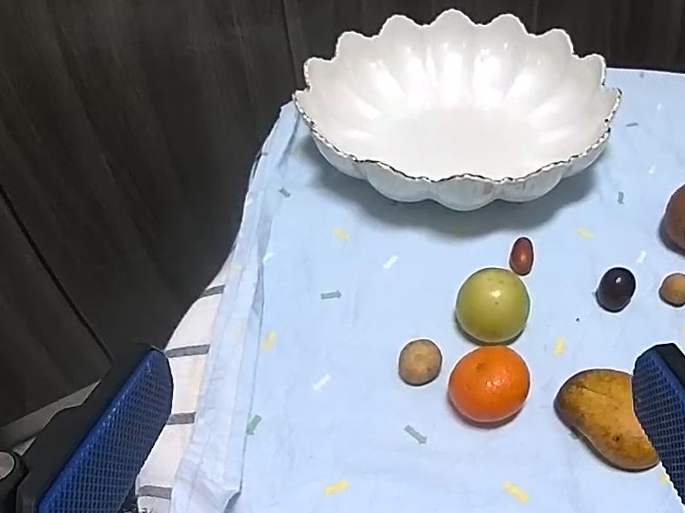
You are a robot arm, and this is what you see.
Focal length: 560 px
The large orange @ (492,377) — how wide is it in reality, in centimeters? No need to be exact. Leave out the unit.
5
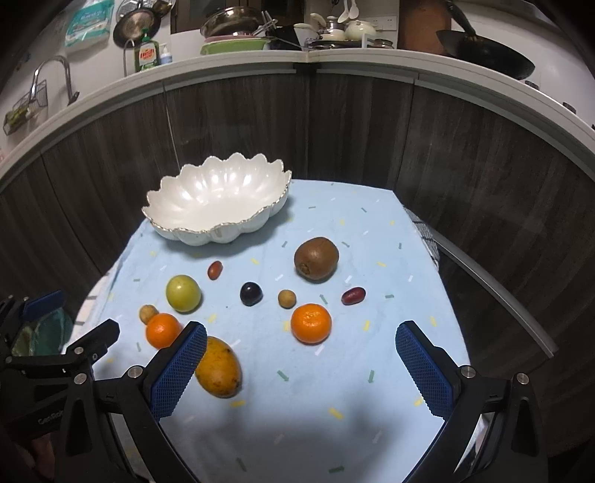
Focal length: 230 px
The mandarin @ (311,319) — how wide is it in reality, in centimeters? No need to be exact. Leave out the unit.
4
